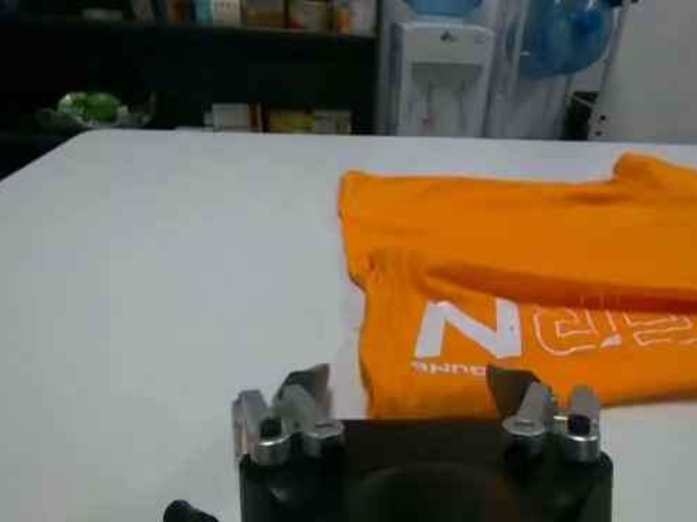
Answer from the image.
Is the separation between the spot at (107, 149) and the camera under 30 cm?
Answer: no
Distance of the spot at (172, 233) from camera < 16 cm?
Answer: no
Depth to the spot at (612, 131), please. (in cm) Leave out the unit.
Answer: 194.8
